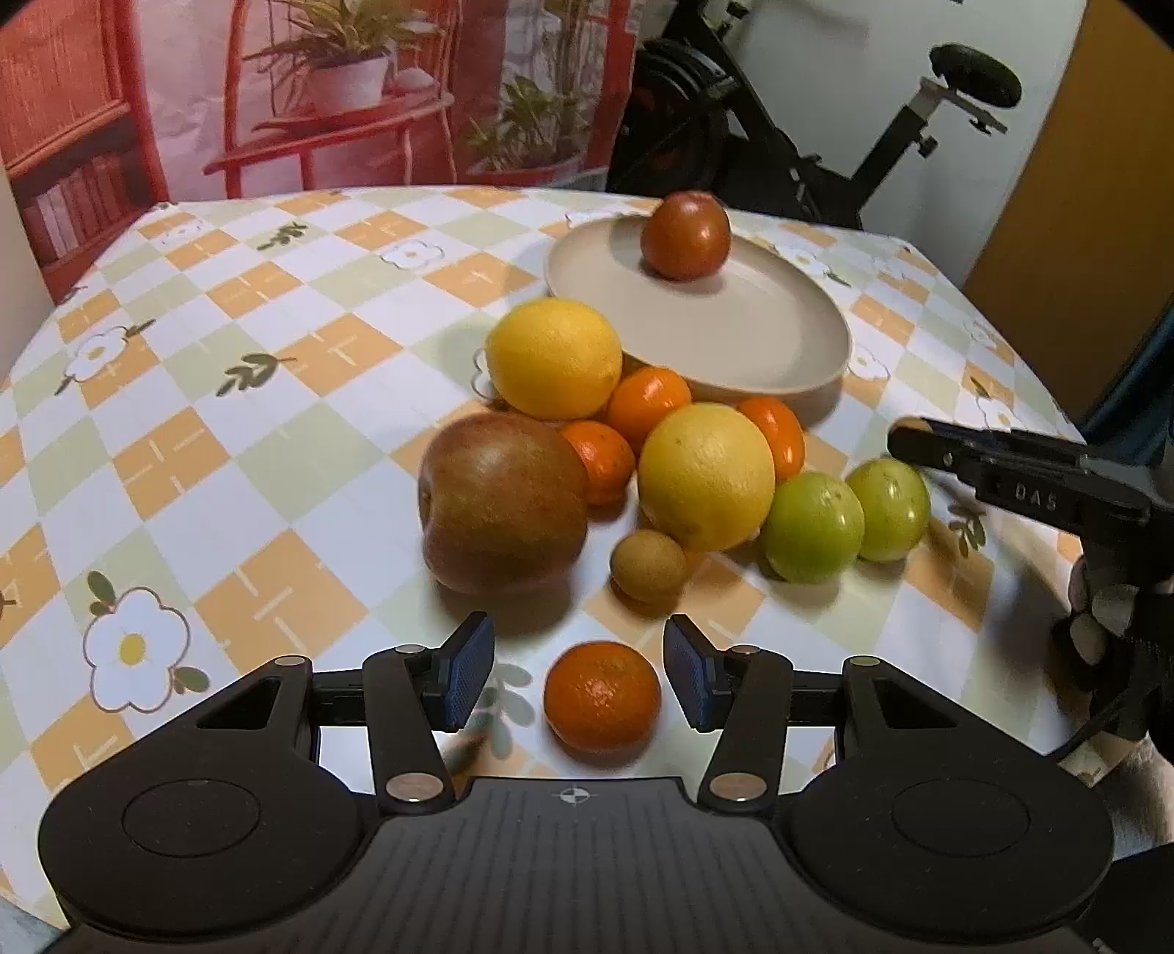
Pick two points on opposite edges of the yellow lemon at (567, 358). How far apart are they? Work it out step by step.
True span ~ 6.0 cm
Edge pixels: (486, 358), (621, 358)
Apparent span = 621 - 486 = 135 px
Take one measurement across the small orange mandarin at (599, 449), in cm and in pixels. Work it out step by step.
True span ~ 3.5 cm
Edge pixels: (588, 420), (619, 499)
Apparent span = sqrt((619 - 588)**2 + (499 - 420)**2) = 85 px
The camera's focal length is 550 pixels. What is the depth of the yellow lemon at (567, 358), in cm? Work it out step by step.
Depth = focal length * true span / apparent span = 550 * 6.0 / 135 = 24.4 cm
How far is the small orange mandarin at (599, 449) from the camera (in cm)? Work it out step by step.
Depth = focal length * true span / apparent span = 550 * 3.5 / 85 = 22.6 cm
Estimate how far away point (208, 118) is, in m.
0.479
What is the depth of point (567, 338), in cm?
22.5
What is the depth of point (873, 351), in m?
0.351
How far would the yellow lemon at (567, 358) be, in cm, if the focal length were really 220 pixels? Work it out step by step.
Depth = focal length * true span / apparent span = 220 * 6.0 / 135 = 9.8 cm
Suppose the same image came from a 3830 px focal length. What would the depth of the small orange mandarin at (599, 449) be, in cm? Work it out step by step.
Depth = focal length * true span / apparent span = 3830 * 3.5 / 85 = 157.7 cm
